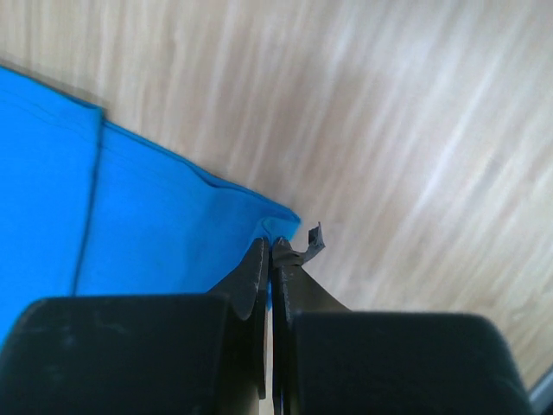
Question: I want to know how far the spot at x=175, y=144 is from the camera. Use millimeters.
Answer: around 182 millimeters

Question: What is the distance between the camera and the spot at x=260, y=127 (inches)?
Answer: around 6.7 inches

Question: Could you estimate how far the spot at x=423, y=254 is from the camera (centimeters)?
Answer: around 17.6 centimeters

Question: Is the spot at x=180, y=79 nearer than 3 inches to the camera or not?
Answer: no

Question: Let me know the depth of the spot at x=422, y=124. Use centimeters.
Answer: around 15.5 centimeters

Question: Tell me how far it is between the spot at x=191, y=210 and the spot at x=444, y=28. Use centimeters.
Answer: around 15.0 centimeters

